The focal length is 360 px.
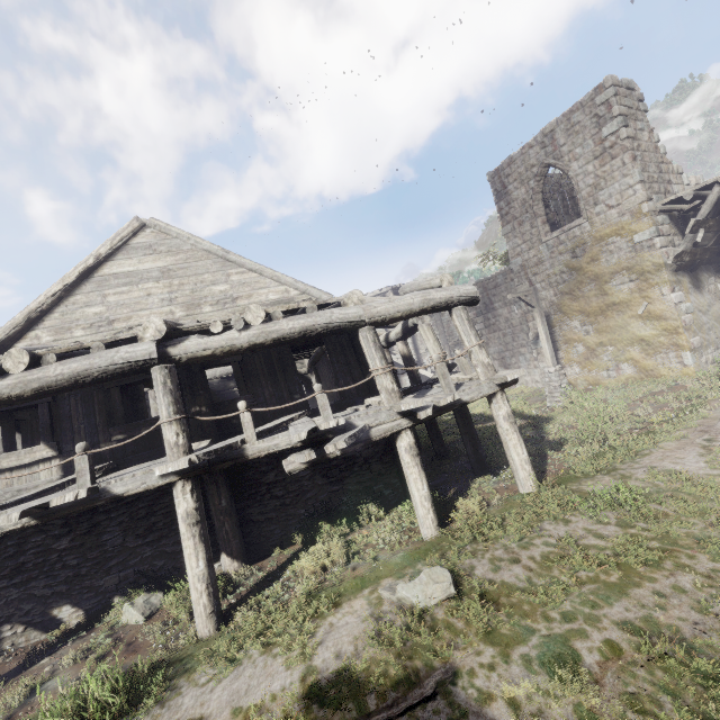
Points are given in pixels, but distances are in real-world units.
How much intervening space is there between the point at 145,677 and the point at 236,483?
158 inches

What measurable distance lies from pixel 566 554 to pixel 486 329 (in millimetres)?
18171

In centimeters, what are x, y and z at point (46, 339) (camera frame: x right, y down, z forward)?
(-751, -50, 862)

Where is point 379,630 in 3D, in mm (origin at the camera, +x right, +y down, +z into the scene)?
(260, 3570, 4750)

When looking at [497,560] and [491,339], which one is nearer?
[497,560]

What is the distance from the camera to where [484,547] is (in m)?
5.93

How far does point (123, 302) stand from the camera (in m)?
9.09

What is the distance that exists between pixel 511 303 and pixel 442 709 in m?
19.6

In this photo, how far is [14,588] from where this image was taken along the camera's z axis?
727 cm

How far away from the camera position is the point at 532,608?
451 cm

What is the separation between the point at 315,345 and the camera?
12461mm

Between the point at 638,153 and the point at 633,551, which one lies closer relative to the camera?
the point at 633,551

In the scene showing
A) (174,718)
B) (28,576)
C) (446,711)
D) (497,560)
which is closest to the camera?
(446,711)

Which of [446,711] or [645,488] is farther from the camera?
[645,488]

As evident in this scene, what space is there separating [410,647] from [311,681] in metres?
1.23

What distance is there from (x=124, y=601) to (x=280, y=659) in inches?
192

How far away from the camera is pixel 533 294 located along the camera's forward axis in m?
15.6

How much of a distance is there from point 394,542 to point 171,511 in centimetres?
502

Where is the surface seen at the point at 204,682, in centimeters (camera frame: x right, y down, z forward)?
(-200, 414, 463)

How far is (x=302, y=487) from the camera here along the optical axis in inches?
356

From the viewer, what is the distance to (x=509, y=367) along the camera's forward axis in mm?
21312

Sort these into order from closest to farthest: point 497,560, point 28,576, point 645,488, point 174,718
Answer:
point 174,718 < point 497,560 < point 645,488 < point 28,576

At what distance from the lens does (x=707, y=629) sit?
359 centimetres
